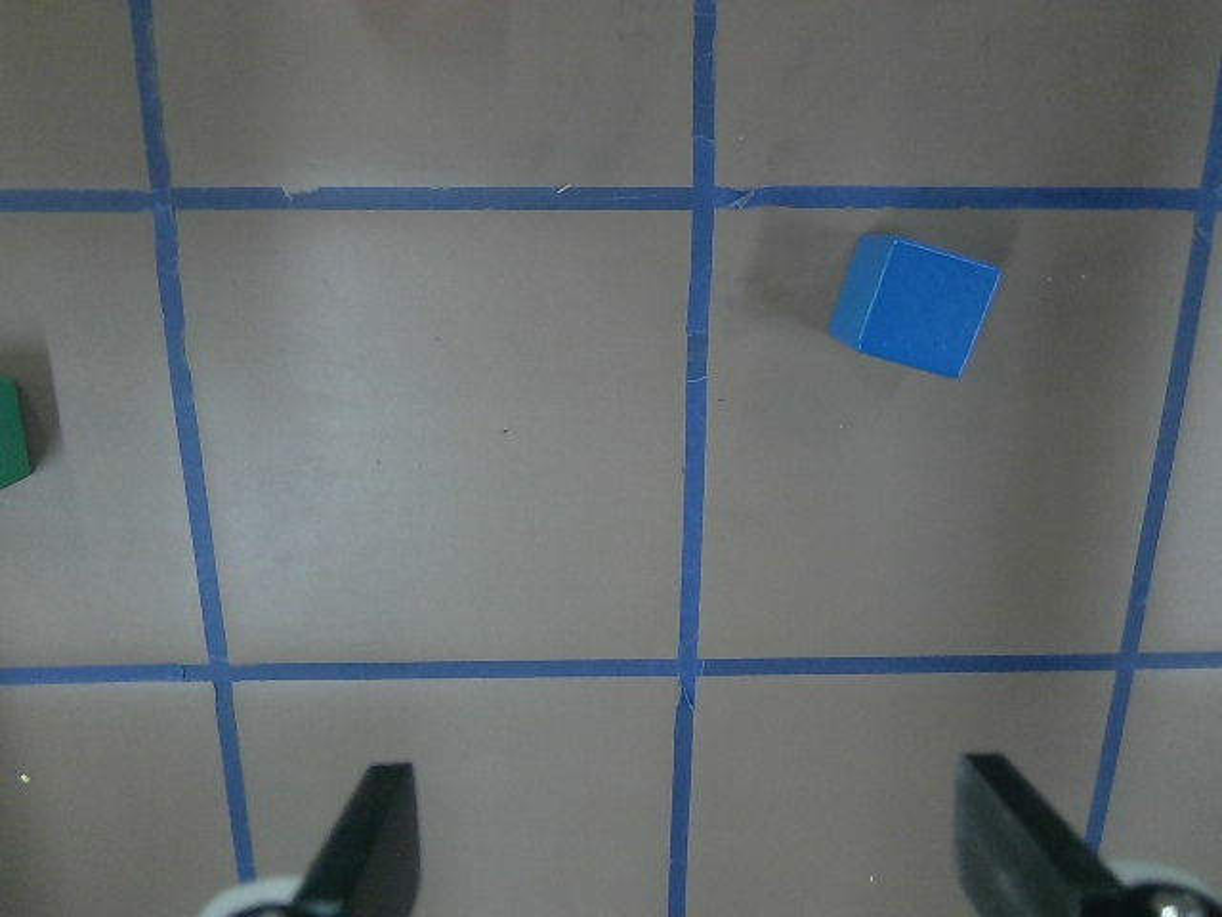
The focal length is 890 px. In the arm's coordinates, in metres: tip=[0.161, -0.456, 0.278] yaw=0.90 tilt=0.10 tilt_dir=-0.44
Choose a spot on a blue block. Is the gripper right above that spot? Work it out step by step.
Blue block: at (913, 304)
Spot straight below the gripper: (626, 456)
Error right in the image ≈ 0.119 m
Error up in the image ≈ 0.074 m
Image right, in the arm's axes = (cos(yaw), sin(yaw)) = (cos(0.90), sin(0.90)) = (0.622, 0.783)
Image up, in the arm's axes = (-sin(yaw), cos(yaw)) = (-0.783, 0.622)
Move = error right × image right + error up × image up = 0.119 × (0.622, 0.783) + 0.074 × (-0.783, 0.622) = (0.016, 0.139) m
Goal = tip + move = (0.161, -0.456) + (0.016, 0.139) = (0.177, -0.317) m
Distance to move = √(0.016² + 0.139²) = 0.140 m
Lined up (within 0.02 m)? 0.140 ≥ 0.02, so no
